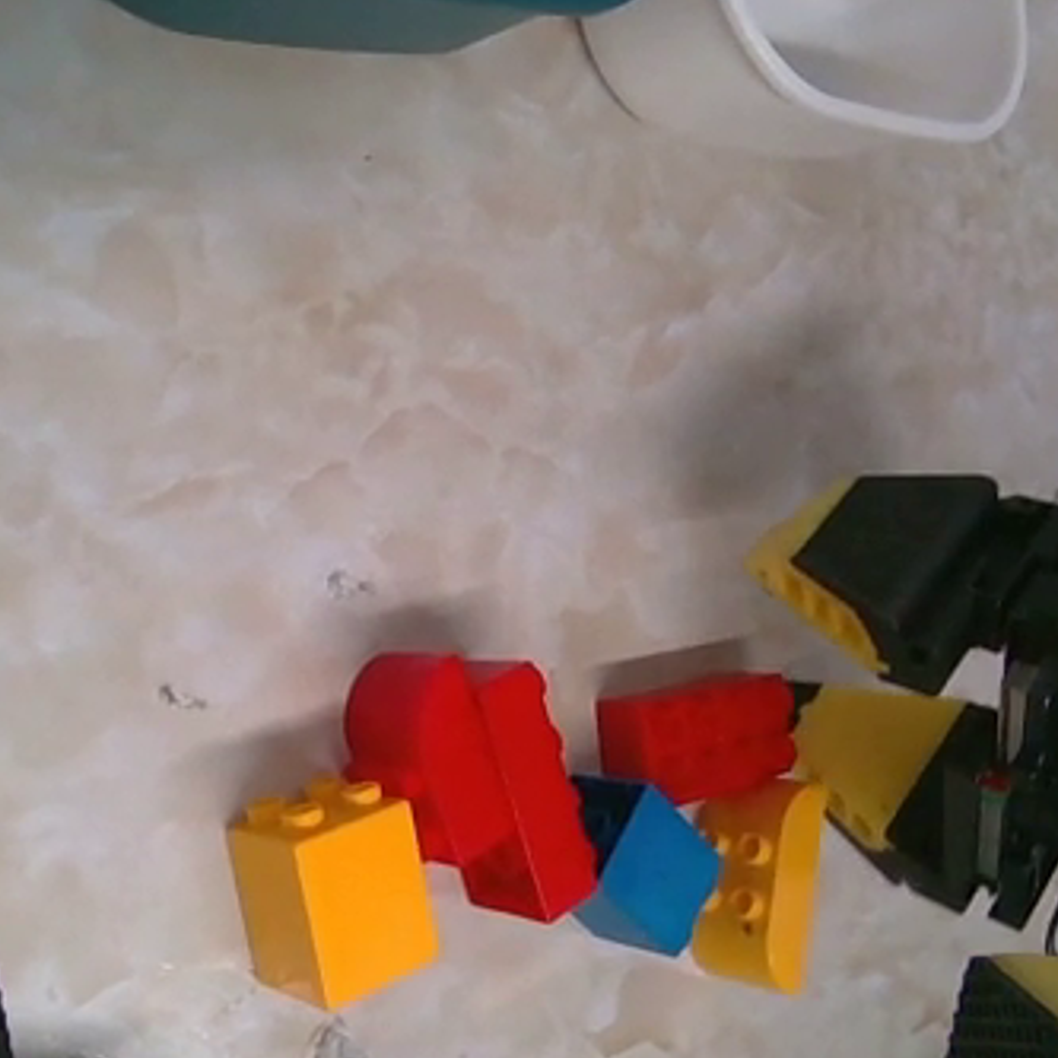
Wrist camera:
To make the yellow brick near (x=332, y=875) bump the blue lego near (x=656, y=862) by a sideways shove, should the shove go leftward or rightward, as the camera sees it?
Rightward.
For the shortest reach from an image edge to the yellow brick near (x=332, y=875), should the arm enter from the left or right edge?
Left.
